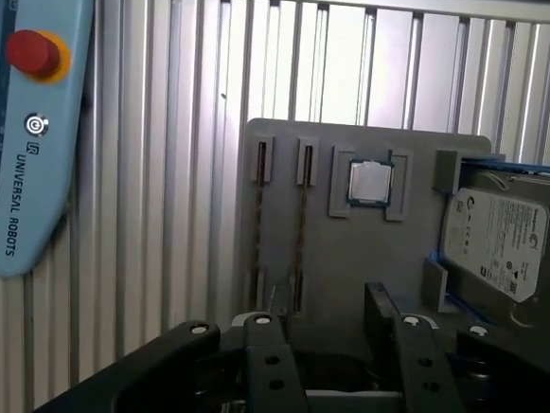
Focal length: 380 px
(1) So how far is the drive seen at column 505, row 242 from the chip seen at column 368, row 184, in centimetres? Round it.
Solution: 11 cm
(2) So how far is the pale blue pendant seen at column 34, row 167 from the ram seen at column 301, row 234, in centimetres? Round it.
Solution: 21 cm
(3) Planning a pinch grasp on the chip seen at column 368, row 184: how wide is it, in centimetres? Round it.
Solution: 3 cm
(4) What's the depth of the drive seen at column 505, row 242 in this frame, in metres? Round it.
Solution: 0.23 m
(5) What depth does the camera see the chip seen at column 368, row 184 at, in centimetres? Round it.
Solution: 30 cm
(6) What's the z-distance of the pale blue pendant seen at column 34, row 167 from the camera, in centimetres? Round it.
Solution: 28 cm
